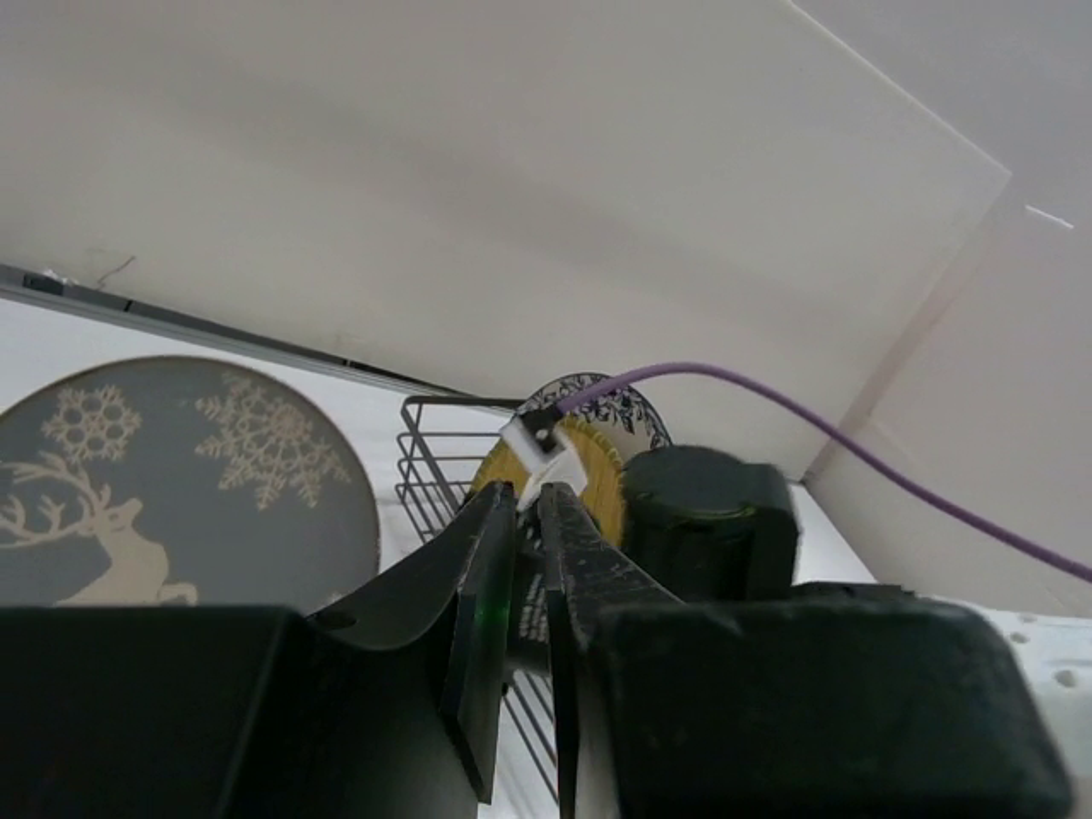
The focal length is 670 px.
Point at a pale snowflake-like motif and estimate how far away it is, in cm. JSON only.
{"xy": [267, 444], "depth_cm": 35.8}
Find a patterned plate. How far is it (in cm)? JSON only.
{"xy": [180, 482], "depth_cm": 34.5}
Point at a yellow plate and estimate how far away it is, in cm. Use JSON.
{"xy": [601, 459], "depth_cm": 54.7}
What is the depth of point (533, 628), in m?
0.31
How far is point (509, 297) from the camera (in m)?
0.82
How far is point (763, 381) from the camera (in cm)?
101.0
